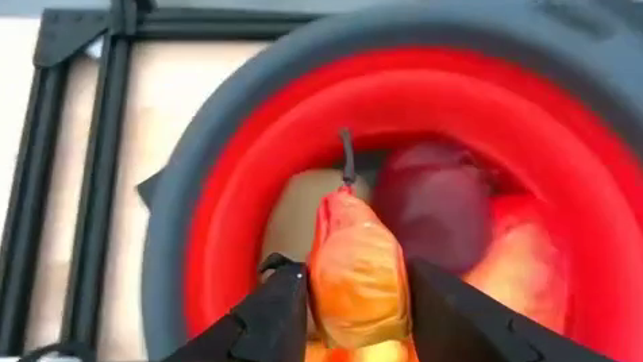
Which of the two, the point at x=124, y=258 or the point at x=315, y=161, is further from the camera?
the point at x=124, y=258
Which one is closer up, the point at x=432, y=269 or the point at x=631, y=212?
the point at x=432, y=269
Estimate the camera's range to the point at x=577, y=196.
~19.1 centimeters
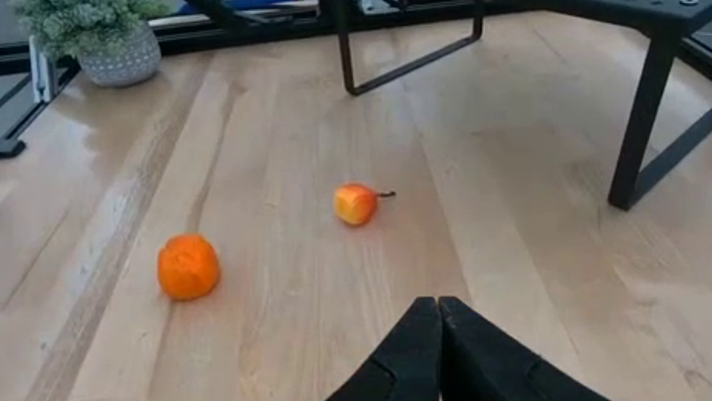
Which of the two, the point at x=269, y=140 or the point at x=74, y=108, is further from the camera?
the point at x=74, y=108
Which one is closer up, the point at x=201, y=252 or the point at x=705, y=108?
the point at x=201, y=252
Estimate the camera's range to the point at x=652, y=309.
~27.3 centimeters
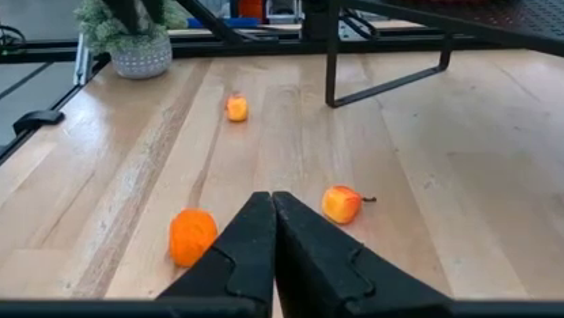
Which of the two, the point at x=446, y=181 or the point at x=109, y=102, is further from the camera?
the point at x=109, y=102
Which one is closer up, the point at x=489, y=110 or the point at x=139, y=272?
the point at x=139, y=272
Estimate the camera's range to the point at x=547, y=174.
~42.5 centimeters
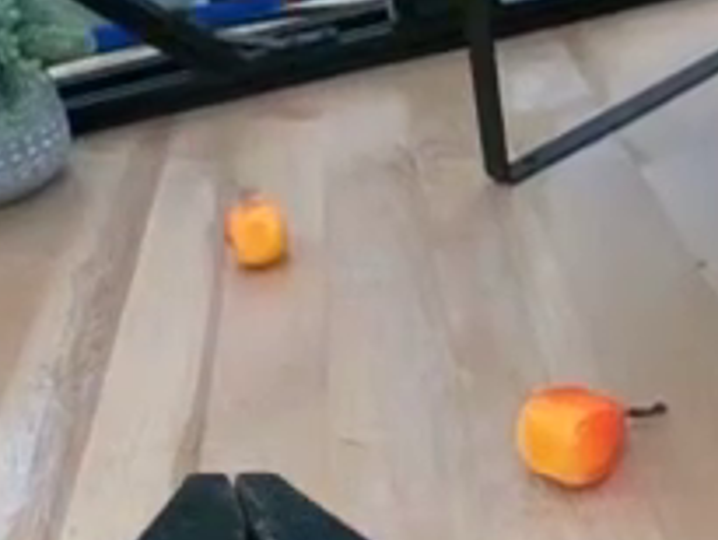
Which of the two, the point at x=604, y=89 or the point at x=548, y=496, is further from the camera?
the point at x=604, y=89
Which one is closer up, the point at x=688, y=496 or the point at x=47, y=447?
the point at x=688, y=496
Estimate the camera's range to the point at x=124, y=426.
~43.0 centimeters
